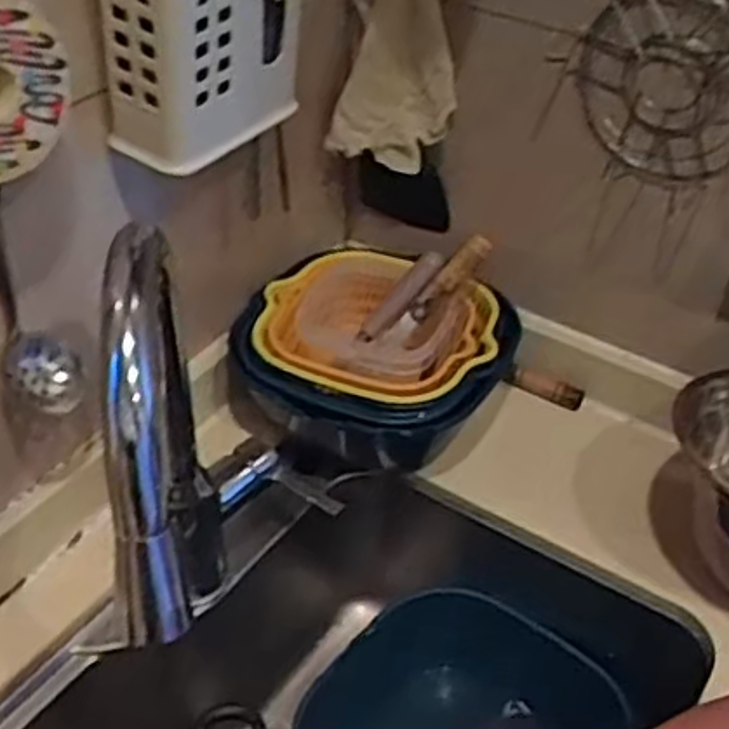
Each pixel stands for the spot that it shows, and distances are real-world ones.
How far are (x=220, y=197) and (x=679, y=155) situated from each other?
0.359 m

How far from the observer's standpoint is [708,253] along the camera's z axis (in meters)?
0.814

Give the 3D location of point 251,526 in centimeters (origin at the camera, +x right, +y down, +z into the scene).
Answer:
(-9.6, 13.7, 86.6)

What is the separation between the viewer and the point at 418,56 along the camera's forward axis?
842mm

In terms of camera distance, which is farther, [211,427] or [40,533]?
[211,427]

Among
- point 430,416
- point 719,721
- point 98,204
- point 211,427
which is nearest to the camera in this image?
point 719,721

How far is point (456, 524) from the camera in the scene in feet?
3.232

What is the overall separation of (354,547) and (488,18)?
1.636ft

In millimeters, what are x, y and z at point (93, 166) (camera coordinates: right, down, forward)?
(-188, -138, 715)

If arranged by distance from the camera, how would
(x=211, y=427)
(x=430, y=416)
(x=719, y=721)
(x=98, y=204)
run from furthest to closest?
(x=211, y=427), (x=430, y=416), (x=98, y=204), (x=719, y=721)

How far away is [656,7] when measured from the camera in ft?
2.403

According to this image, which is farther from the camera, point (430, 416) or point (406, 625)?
point (406, 625)

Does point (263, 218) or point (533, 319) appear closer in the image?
point (263, 218)

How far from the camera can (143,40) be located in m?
0.642

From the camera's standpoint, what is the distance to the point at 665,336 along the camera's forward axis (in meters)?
0.893

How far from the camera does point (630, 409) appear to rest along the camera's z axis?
0.929 metres

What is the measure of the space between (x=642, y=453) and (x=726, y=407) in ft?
0.391

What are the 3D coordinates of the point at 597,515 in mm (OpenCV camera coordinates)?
(198, 129, 856)

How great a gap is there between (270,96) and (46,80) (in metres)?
0.178

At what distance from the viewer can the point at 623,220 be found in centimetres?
84.9

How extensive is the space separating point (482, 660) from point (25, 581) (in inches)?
16.62

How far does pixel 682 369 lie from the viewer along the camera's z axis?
0.898 m

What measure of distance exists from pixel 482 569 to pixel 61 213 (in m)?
0.538
